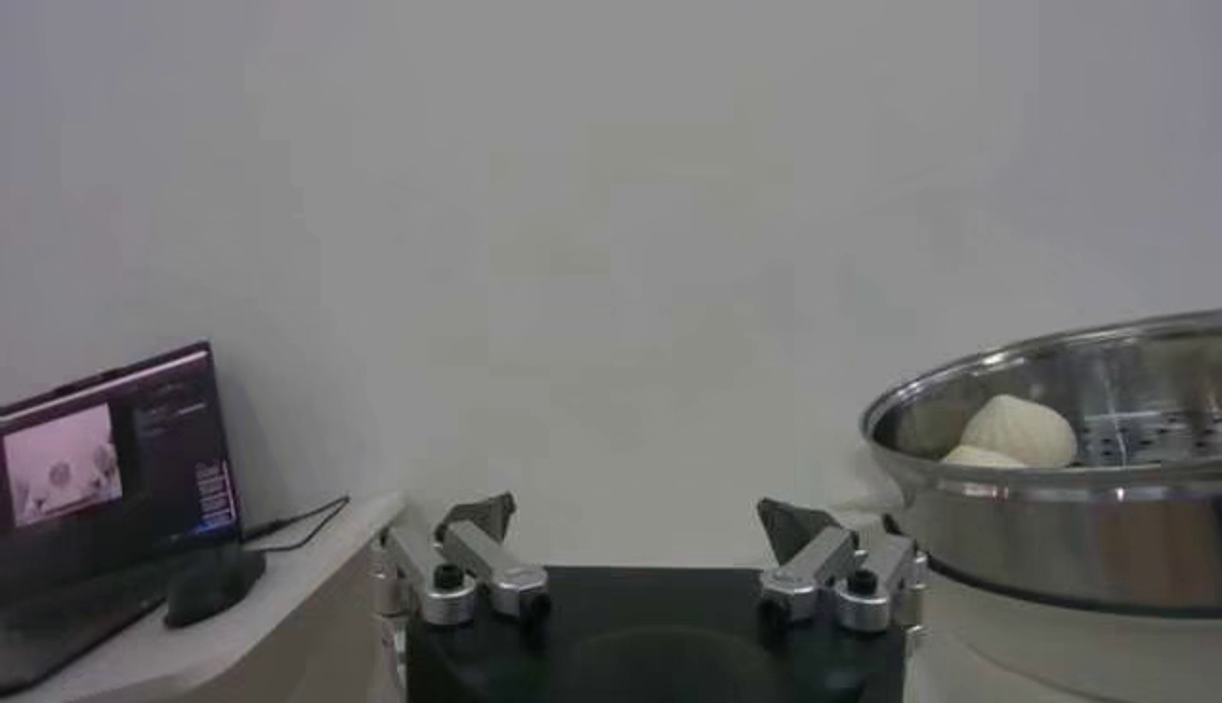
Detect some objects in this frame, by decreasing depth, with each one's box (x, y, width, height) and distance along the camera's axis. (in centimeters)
black laptop: [0, 342, 241, 353]; 75.4 cm
black computer mouse: [164, 544, 101, 84]; 55.4 cm
white steamed bun: [941, 445, 84, 23]; 46.2 cm
white steamed bun: [960, 395, 117, 73]; 45.7 cm
stainless steel steamer pot: [861, 311, 361, 306]; 28.1 cm

